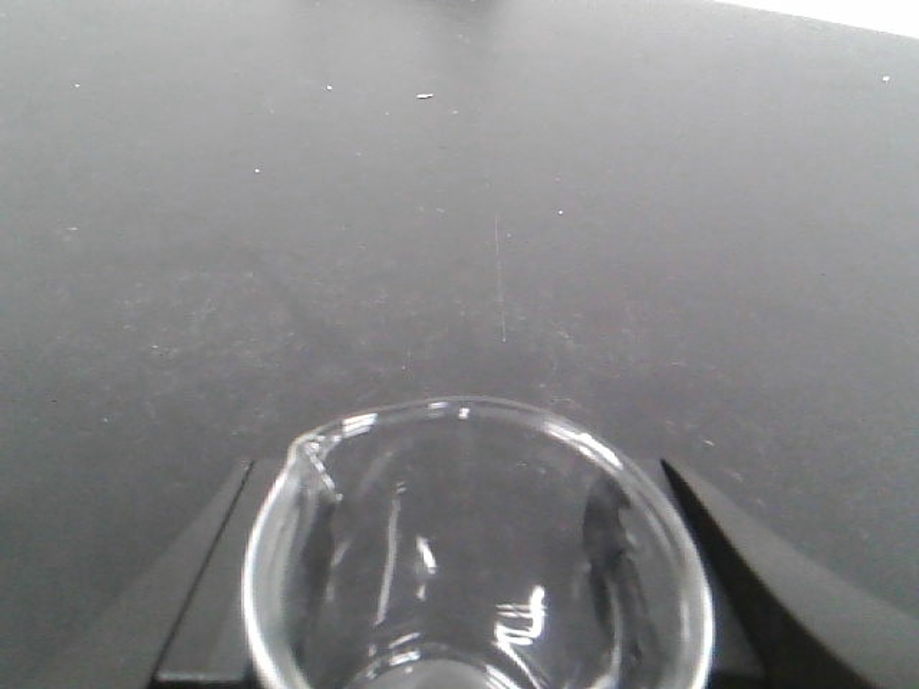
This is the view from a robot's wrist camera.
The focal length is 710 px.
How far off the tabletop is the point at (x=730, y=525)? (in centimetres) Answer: About 7 cm.
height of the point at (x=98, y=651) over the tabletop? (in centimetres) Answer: About 7 cm.
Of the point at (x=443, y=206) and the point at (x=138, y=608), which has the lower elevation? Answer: The point at (x=443, y=206).
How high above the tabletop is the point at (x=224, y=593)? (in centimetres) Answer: About 6 cm.
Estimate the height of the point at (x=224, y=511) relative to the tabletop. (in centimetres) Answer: About 6 cm.
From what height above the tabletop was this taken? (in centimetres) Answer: About 14 cm.
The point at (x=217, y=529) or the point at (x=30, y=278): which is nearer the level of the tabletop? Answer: The point at (x=30, y=278).
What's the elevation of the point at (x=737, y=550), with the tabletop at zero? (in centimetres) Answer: About 7 cm.
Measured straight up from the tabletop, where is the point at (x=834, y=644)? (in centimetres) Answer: About 8 cm.
